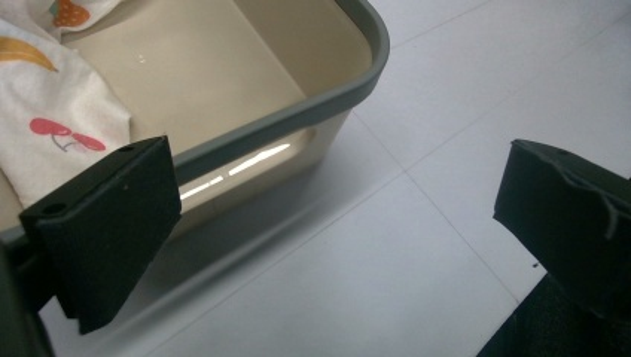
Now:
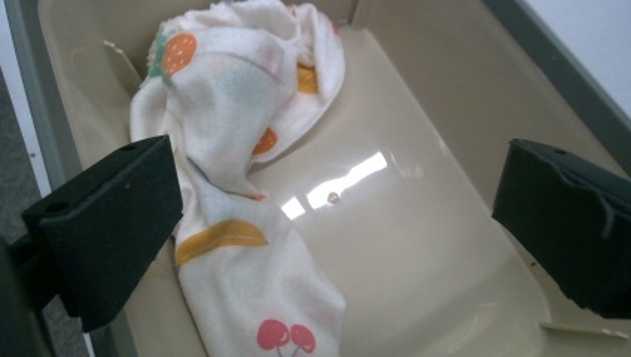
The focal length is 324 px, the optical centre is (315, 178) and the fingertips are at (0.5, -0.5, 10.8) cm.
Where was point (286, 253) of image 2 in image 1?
[87, 88]
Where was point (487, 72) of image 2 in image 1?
out of view
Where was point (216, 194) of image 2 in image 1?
out of view
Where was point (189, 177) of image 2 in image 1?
out of view
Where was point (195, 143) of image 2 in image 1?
out of view
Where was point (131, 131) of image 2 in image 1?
out of view
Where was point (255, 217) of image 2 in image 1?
[37, 44]
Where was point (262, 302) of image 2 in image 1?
[49, 112]
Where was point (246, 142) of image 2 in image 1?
out of view
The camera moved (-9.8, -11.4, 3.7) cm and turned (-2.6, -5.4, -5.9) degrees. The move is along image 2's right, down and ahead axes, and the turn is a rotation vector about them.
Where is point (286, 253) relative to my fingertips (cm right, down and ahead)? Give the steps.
Match in image 1: (87, 88)
Lens distortion: small
Without the rotation = (87, 88) rotated by (2.6, 5.4, 5.9) degrees = (137, 57)
Parallax in y = 57 − 253 = -196 px
Pixels from centre = 57 − 178 = -121 px
Depth = (focal length × move down − pixels from centre × move ahead) / parallax = (324 × (-11.4) − (-121) × 3.7) / (-196) = (-3693.6 − (-447.7)) / (-196) = -3245.9 / (-196) = 16.6 cm
Right of the camera = (x − centre x) × depth / focal length = (286 − 315) × 16.6 / 324 = -1.5 cm
Down from the camera = (y − centre y) × depth / focal length = (253 − 178) × 16.6 / 324 = 3.8 cm
Offset = (right, down, depth) − fingertips = (-1.5, 3.8, 16.6) − (0.5, -0.5, 10.8) = (-2.0, 4.3, 5.8) cm
Would closing now pinch that exact spot? no
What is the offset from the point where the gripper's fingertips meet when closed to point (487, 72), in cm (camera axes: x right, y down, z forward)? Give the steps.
Match in image 1: out of view, so can't triangulate
Estimated depth ≈ 16.9 cm
Right of the camera = (x − centre x) × depth / focal length = (487 − 315) × 16.9 / 324 = 9.0 cm
Down from the camera = (y − centre y) × depth / focal length = (72 − 178) × 16.9 / 324 = -5.5 cm
Offset = (right, down, depth) − fingertips = (9.0, -5.5, 16.9) − (0.5, -0.5, 10.8) = (8.5, -5.0, 6.1) cm
Would closing now pinch that exact spot? no
